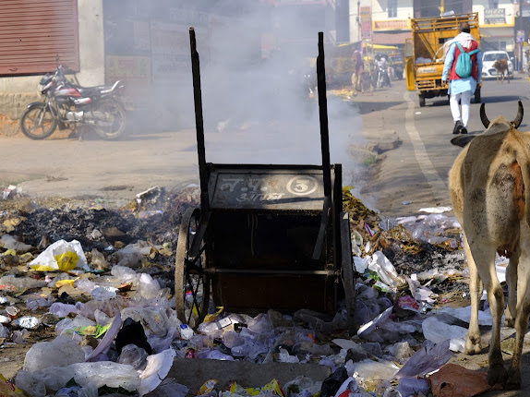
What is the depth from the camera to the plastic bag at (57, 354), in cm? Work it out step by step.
Opposite edges: (22, 368), (84, 352)
Real span parallel to the image plane ≈ 31.3 cm
Span in the image = √((84 − 22)² + (368 − 352)²) = 64 px
Focal length ≈ 740 px
Distance from the camera = focal length × real span ÷ span in the image = 740 × 31.3 ÷ 64 = 361.9 cm
